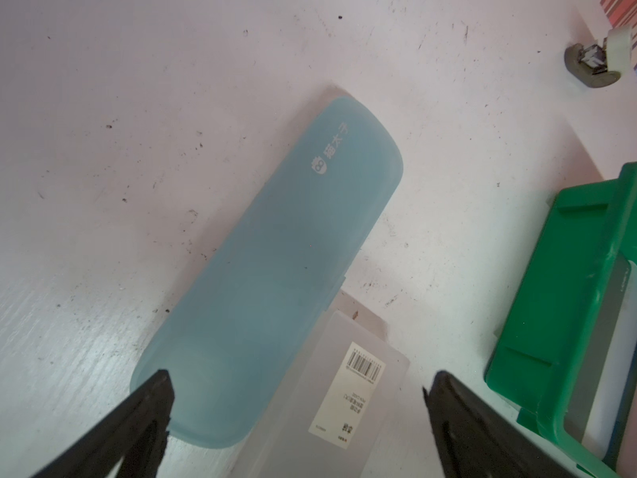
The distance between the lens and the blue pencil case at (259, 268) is 154 mm.
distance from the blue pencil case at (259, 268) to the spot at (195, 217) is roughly 48 mm
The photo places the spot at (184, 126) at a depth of 151 mm.
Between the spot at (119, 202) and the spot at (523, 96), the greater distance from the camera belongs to the spot at (523, 96).
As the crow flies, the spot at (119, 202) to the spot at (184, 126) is 54 mm.
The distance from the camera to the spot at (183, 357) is 138 mm.
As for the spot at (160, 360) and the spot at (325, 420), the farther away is the spot at (325, 420).
